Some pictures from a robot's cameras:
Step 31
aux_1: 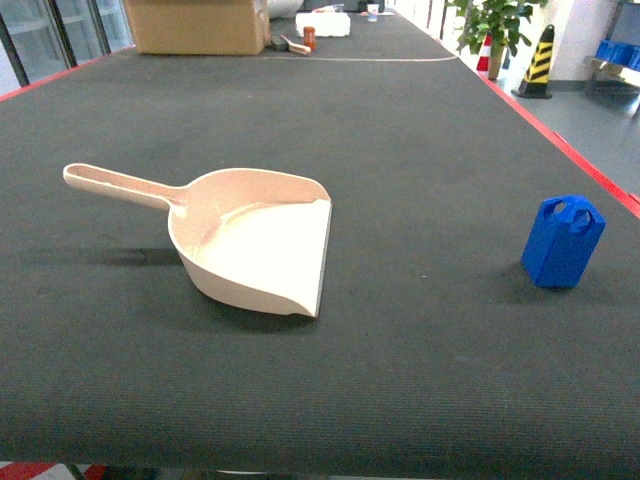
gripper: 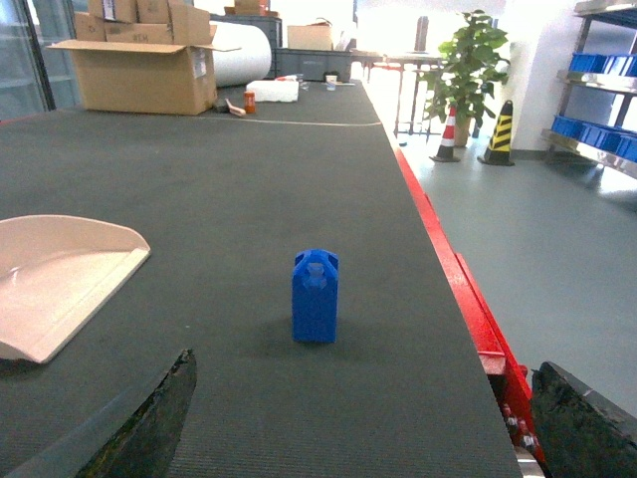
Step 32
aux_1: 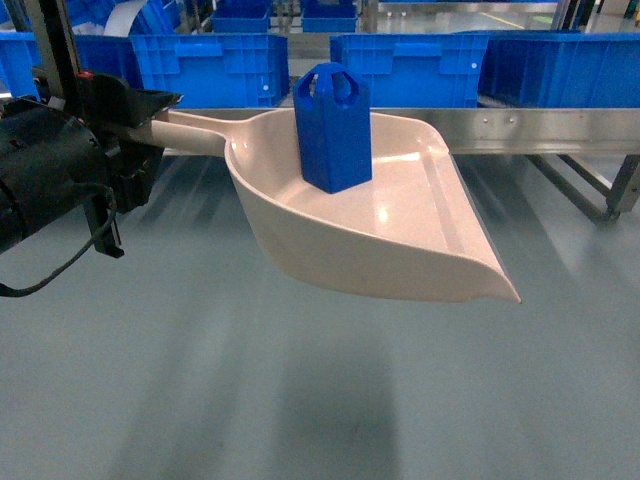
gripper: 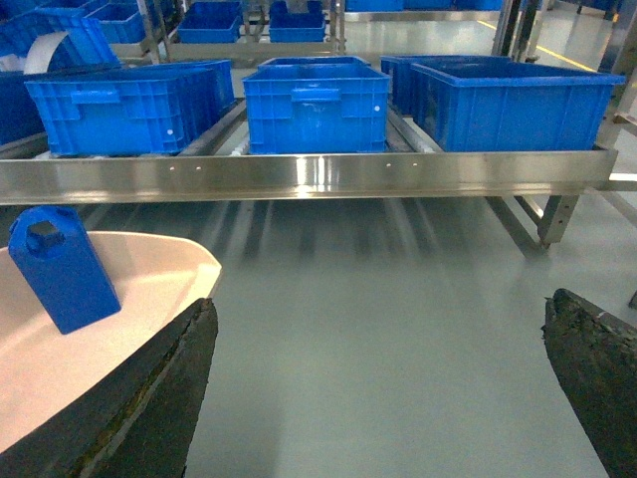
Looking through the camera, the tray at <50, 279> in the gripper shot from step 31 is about 50.8 centimetres away.
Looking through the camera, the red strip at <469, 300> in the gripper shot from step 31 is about 51.1 centimetres away.
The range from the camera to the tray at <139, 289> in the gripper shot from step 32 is 31.8 centimetres.
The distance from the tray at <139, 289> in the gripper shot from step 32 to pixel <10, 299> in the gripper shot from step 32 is 9.3 centimetres.
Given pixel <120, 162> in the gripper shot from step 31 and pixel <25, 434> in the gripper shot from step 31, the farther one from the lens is pixel <120, 162> in the gripper shot from step 31.
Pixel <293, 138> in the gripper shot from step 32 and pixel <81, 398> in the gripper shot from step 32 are 92.3 centimetres apart.
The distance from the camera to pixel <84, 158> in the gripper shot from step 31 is 100.0 centimetres.
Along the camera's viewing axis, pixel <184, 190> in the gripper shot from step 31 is 82.9 centimetres out.
